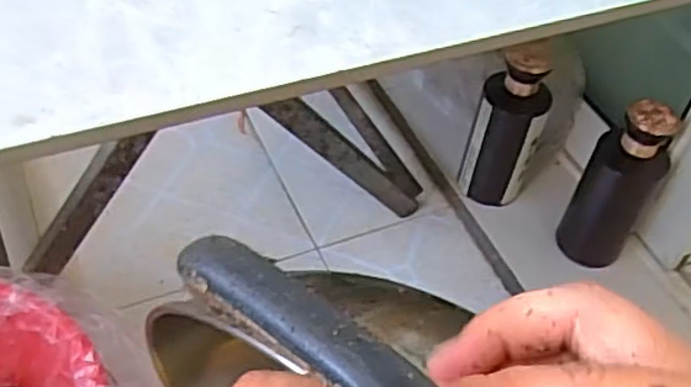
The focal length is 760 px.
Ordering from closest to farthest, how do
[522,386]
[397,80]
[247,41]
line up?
[522,386] → [247,41] → [397,80]

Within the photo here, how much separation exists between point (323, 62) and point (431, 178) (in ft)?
2.279

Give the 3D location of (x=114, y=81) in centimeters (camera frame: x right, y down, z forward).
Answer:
(-9.3, -4.5, 30.5)

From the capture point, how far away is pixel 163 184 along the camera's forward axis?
94.9 cm

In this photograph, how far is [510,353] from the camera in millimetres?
216

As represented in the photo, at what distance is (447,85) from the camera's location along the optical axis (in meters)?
1.048

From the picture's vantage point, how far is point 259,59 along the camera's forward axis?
321mm

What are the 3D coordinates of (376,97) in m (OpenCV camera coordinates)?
(0.044, -0.135, 1.072)

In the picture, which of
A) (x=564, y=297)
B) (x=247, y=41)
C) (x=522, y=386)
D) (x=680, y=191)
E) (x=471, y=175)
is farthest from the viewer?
(x=471, y=175)

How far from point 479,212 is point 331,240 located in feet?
0.694

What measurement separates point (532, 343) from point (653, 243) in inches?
29.97

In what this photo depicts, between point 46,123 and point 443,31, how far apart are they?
0.176 m

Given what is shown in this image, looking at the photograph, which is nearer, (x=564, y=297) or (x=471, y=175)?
(x=564, y=297)

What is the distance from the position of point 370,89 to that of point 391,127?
0.236 feet

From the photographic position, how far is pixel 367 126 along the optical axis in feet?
3.131

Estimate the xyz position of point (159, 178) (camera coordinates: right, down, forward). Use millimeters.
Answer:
(-232, -19, 951)

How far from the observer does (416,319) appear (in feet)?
0.887

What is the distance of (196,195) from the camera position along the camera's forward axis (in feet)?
3.073

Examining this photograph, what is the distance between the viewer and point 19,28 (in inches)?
12.65

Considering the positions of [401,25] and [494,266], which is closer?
[401,25]

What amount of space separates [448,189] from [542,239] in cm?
13.7

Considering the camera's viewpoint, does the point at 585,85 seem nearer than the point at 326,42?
No

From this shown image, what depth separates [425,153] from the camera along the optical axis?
1.036 metres
